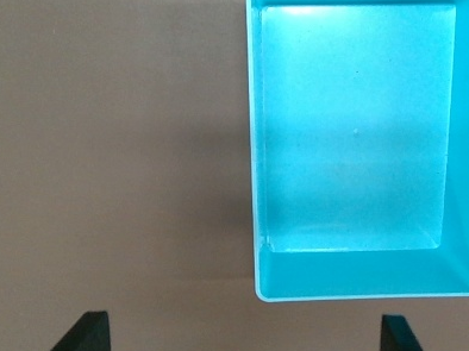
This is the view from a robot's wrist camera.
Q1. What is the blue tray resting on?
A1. A plain brown surface

Q2. How far in front of the end effector tip, along its axis, is the box near column 373, row 139?
A2. Roughly 15.3 inches ahead of the tips.

Q3. Is the box near column 373, row 139 leftward or rightward of the gripper?
A3. Confirmed: right.

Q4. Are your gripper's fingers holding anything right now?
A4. No, there is nothing between the gripper's fingers.

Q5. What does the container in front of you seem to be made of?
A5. Smooth, shiny plastic

